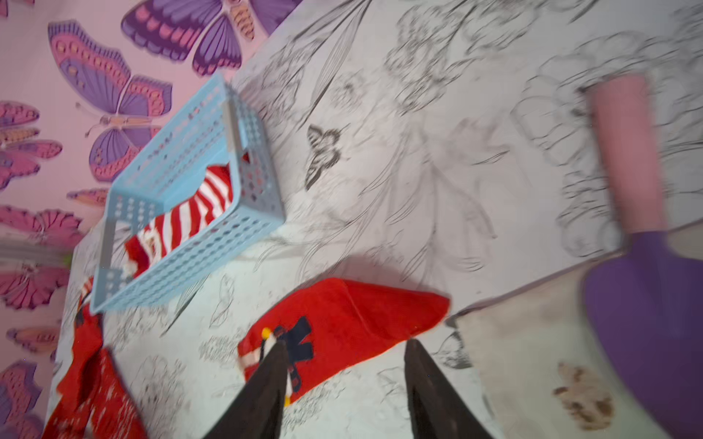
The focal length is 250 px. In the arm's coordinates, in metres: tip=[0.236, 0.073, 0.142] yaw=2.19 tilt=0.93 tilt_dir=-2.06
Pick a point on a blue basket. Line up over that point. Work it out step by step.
Blue basket: at (213, 131)
Where the gripper would land: (428, 332)
Gap right in the image ≈ -0.299 m
Gap up in the image ≈ 0.262 m
Image right, in the arm's axes = (cos(yaw), sin(yaw)) = (cos(2.19), sin(2.19)) = (-0.580, 0.814)
Image up, in the arm's axes = (-sin(yaw), cos(yaw)) = (-0.814, -0.580)
Move = gap right × image right + gap up × image up = -0.299 × (-0.580, 0.814) + 0.262 × (-0.814, -0.580) = (-0.040, -0.395) m
New position = tip + move = (0.236, 0.073) + (-0.040, -0.395) = (0.196, -0.322) m
Length of the move = √((-0.040)² + (-0.395)²) = 0.397 m
Lined up before moving (within 0.02 m)? 0.397 ≥ 0.02, so no
